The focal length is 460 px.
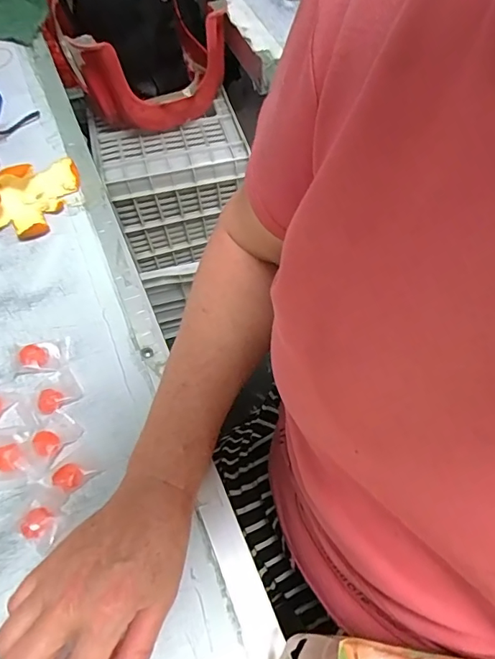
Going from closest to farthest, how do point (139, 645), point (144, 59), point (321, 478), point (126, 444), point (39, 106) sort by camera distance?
point (321, 478) < point (139, 645) < point (126, 444) < point (39, 106) < point (144, 59)

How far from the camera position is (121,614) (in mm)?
301

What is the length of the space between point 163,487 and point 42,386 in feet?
0.526

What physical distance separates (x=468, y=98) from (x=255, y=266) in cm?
23.3

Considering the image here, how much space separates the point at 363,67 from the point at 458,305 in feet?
0.365

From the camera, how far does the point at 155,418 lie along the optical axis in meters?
0.372

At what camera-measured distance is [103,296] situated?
494mm

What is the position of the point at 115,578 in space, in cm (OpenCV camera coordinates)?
(-8.0, 15.6, 30.8)

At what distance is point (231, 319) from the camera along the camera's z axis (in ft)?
1.227

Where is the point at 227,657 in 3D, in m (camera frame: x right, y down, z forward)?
(-0.011, 0.227, 0.331)

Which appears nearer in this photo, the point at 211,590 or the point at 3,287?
the point at 211,590

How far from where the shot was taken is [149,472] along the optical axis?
13.80 inches

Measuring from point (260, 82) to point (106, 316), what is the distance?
0.471 metres

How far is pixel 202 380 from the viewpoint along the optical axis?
0.367 meters

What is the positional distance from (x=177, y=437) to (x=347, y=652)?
17.8 cm

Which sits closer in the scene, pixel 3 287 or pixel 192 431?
pixel 192 431

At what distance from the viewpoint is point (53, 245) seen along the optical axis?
53.6cm

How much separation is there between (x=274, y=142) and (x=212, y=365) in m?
0.177

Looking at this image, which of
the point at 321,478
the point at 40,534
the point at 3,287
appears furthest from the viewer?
the point at 3,287

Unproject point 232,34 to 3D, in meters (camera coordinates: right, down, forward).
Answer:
(-0.020, -0.479, 0.733)

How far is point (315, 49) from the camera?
212 millimetres

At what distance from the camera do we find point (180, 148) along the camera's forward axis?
2.738 feet

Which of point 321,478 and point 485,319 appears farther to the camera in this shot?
point 321,478
